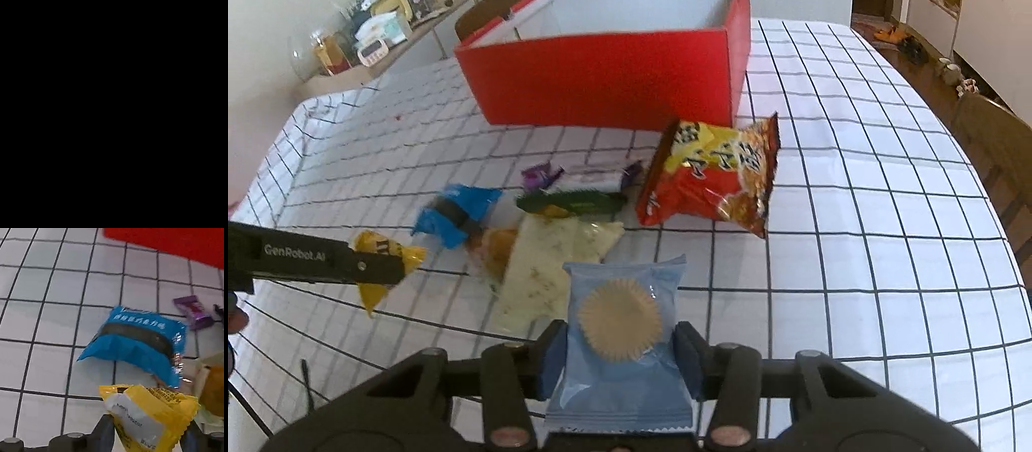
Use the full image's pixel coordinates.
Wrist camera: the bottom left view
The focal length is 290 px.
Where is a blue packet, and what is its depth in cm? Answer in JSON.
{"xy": [134, 343], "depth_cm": 21.4}
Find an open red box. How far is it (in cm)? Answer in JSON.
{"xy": [211, 231], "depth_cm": 28.4}
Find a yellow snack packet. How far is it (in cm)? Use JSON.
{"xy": [146, 427], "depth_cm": 13.1}
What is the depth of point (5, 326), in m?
0.24
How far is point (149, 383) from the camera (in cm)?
24.3
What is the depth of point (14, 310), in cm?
25.5
